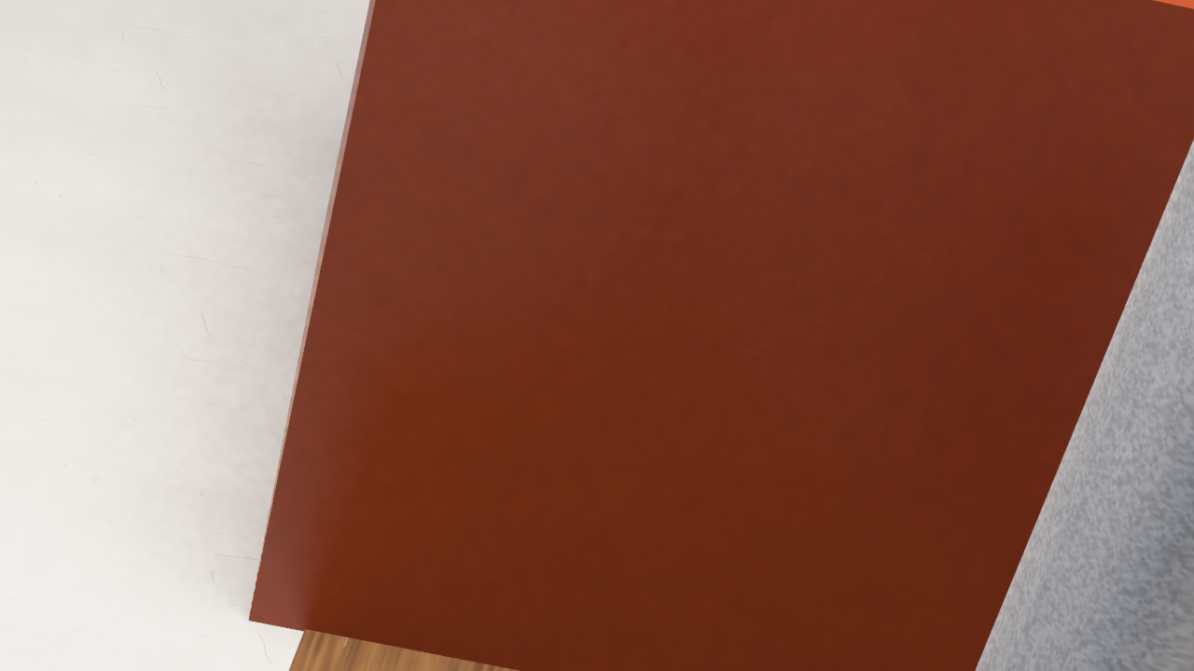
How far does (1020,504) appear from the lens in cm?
97.9

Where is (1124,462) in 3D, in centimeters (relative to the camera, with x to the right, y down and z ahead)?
(7.8, 1.9, 55.8)

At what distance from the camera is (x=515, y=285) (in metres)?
0.95

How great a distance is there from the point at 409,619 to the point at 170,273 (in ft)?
0.72

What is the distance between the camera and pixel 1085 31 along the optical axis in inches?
36.34

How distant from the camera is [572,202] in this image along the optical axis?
0.94 metres

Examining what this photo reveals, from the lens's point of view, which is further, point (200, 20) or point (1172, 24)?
point (200, 20)

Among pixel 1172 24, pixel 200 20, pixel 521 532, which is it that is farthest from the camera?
pixel 200 20

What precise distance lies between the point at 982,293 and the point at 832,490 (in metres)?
0.07

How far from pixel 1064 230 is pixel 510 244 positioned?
139 mm

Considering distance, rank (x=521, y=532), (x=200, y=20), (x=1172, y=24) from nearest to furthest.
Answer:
(x=1172, y=24) < (x=521, y=532) < (x=200, y=20)

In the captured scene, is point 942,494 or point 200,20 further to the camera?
point 200,20

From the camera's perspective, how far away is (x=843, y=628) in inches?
39.20

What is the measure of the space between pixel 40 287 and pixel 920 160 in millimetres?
327

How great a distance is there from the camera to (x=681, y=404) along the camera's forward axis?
0.97 metres

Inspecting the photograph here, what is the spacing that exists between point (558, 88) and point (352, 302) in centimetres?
7.9

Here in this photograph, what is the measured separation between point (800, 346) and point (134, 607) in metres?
0.19

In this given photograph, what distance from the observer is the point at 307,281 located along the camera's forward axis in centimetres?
119.1

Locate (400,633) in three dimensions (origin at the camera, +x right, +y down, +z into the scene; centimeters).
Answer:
(-5.2, 7.9, 99.8)

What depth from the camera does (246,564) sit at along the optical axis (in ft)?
3.36

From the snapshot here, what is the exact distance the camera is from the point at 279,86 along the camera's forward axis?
1330 mm

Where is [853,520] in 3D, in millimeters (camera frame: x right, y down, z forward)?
(67, 48, 982)
